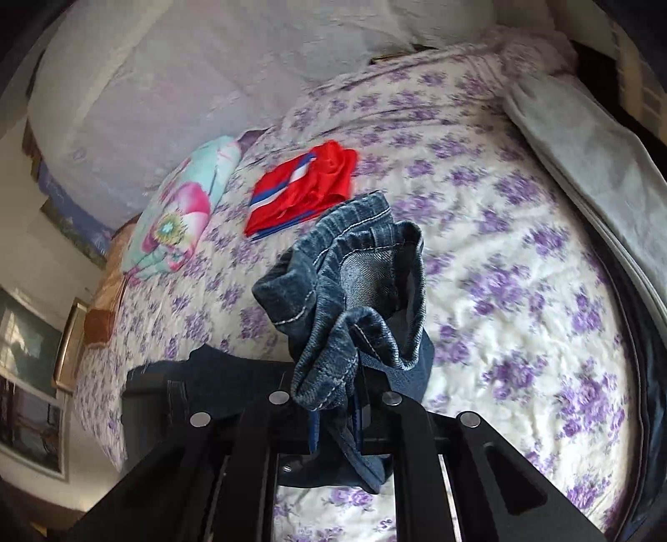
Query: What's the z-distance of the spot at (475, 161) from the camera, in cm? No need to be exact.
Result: About 33 centimetres
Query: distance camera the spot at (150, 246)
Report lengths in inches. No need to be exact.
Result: About 21 inches
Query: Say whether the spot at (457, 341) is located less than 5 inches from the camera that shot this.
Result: Nope
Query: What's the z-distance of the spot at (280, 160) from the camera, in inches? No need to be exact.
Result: About 23 inches
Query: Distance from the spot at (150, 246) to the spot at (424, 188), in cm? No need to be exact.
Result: About 63 centimetres
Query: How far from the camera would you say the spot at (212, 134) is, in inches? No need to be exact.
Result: About 26 inches
